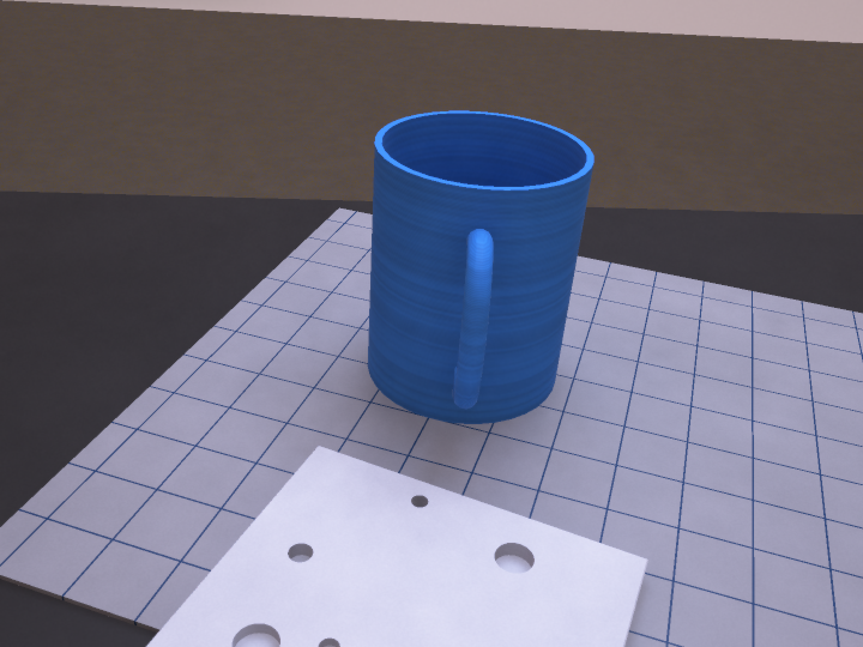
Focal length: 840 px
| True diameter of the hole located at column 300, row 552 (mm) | 9 |
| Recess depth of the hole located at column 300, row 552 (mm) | 6 |
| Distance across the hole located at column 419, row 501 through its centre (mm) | 7 |
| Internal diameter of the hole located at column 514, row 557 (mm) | 14 |
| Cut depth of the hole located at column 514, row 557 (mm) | 6 |
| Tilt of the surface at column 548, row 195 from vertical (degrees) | 0 |
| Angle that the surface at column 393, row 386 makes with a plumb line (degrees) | 0 |
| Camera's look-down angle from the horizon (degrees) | 32 |
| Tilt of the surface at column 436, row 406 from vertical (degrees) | 0 |
